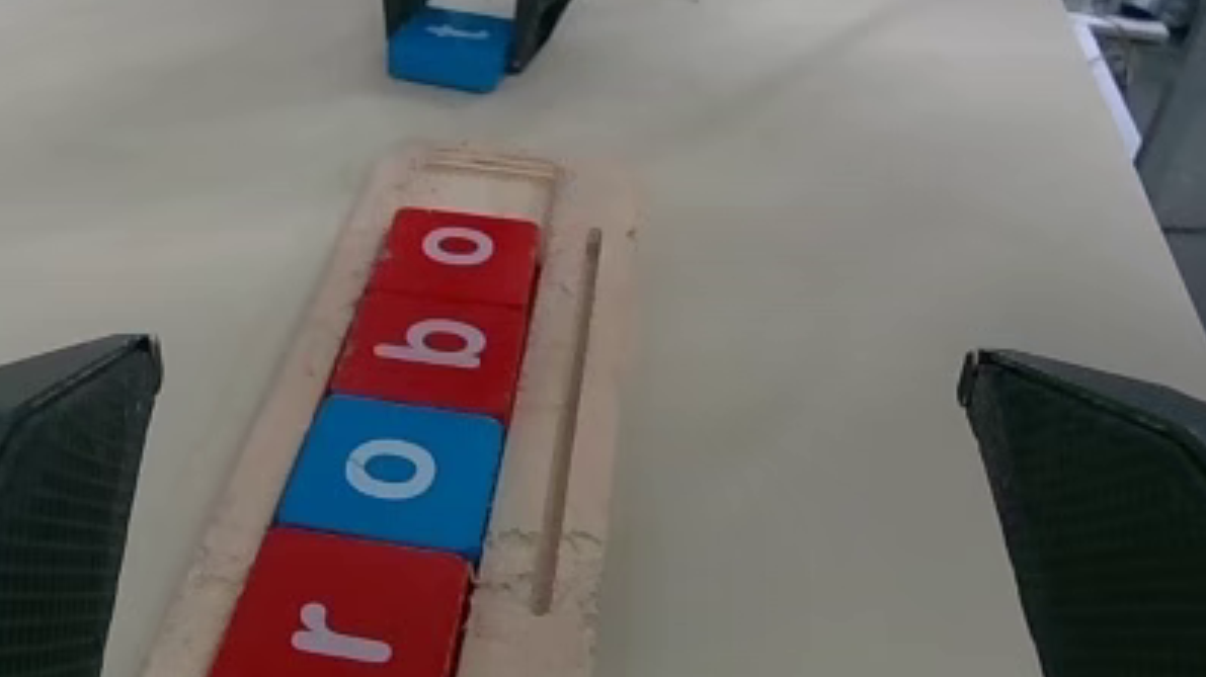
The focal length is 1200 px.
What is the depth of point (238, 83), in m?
0.342
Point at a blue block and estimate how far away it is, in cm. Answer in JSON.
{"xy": [390, 472], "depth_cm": 20.1}
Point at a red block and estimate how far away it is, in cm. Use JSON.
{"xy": [341, 639], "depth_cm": 17.3}
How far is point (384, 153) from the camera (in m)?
0.314
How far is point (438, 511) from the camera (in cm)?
19.3
